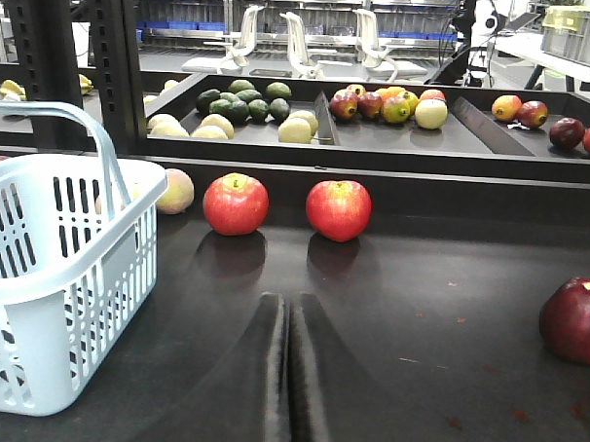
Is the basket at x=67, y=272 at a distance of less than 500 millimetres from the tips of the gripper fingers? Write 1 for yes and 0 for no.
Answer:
1
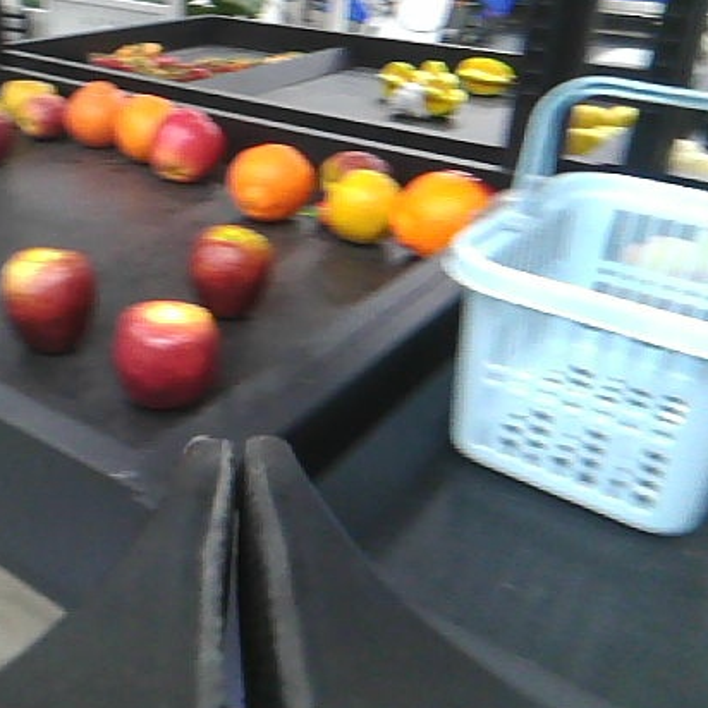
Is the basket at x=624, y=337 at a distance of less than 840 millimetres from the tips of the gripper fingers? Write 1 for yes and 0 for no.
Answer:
1
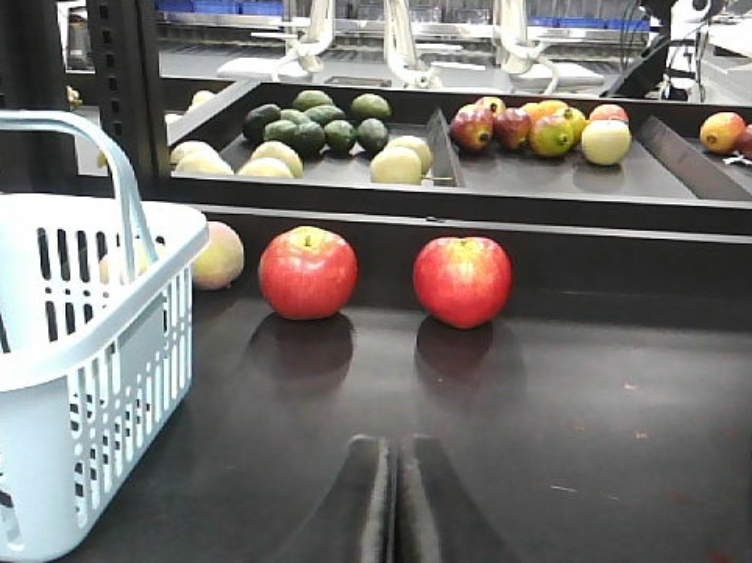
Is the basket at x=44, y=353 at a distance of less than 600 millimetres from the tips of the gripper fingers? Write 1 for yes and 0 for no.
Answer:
1
